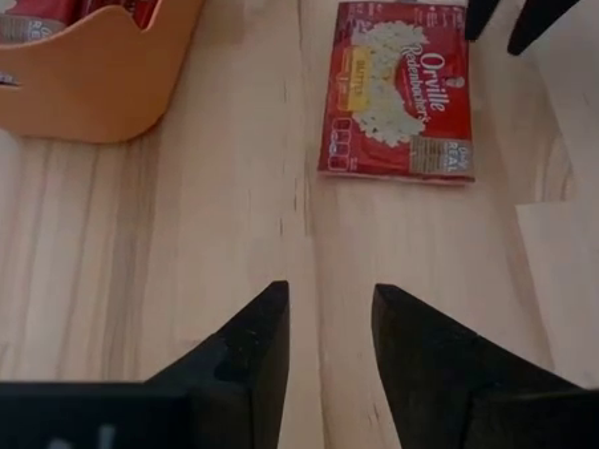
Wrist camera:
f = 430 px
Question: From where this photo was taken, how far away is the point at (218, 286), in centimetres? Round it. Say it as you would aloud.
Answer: Twenty-eight centimetres

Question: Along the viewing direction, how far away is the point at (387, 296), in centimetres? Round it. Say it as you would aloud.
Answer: Ten centimetres

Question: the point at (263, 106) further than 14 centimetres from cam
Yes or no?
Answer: Yes

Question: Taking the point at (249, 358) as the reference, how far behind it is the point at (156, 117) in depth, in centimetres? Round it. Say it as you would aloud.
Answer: Twenty-six centimetres

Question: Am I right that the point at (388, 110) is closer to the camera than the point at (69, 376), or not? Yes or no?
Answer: No

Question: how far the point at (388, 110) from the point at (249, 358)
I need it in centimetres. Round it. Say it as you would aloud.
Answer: Twenty-eight centimetres

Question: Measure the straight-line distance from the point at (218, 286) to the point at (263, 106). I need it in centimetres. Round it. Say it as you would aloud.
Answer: Fourteen centimetres

